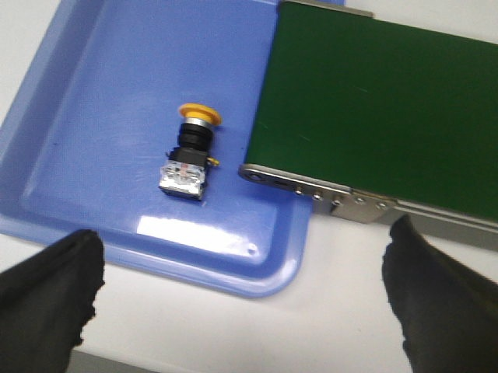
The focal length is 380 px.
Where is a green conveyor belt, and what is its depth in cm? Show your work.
Location: (373, 108)
Opposite edges: (363, 221), (410, 27)
Size in the image = √((410 - 363)² + (221 - 27)²) = 200 px
Real size ≈ 16.5 cm
Distance from the camera = focal length × real size / size in the image = 380 × 16.5 / 200 = 31.4 cm
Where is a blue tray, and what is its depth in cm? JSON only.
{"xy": [93, 93], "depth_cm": 36.1}
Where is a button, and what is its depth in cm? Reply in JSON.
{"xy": [188, 152], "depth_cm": 31.2}
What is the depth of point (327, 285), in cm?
31.1
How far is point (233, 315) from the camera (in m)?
0.300
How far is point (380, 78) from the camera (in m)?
0.300
